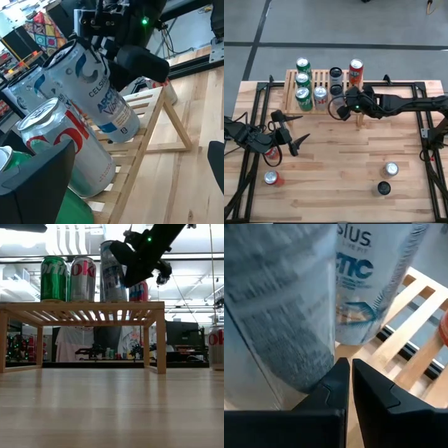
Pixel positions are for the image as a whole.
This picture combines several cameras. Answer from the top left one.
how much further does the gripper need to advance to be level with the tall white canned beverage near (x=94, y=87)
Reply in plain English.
Still 5.6 inches.
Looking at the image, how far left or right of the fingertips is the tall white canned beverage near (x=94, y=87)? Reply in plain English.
Looks like 1.8 inches to the left.
